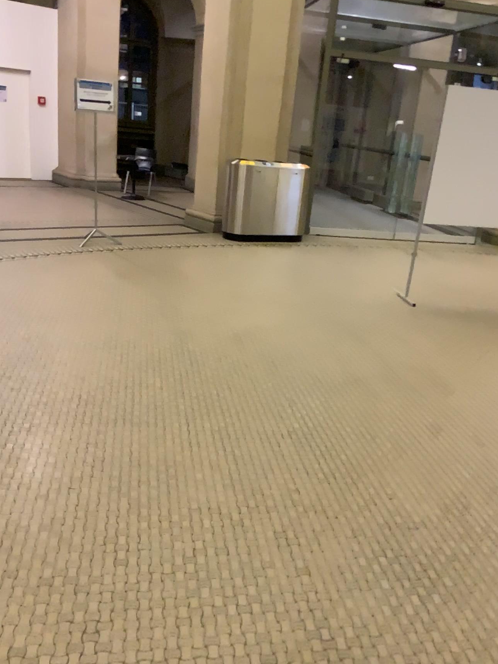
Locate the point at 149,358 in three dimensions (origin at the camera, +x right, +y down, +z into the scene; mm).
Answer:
(-633, 166, 3893)

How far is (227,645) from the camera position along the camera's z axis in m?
1.84

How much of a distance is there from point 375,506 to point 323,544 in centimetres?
37

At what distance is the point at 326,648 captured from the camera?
187 centimetres

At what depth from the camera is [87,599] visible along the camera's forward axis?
1.97m

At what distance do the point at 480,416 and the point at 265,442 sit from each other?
1352mm

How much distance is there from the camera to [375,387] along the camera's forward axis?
3.78m

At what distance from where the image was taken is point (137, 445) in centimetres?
288

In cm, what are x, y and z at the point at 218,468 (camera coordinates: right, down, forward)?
(-13, 61, 276)

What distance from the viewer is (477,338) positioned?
487 cm

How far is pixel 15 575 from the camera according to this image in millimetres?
2029

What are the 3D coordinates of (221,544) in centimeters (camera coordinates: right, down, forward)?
(-10, 78, 227)

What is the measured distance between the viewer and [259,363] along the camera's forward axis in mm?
3970

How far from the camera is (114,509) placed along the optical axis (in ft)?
7.91

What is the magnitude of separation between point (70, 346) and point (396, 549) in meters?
2.45

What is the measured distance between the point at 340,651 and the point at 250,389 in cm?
185

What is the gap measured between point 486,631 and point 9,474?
6.16 ft

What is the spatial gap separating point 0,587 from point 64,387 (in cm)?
151
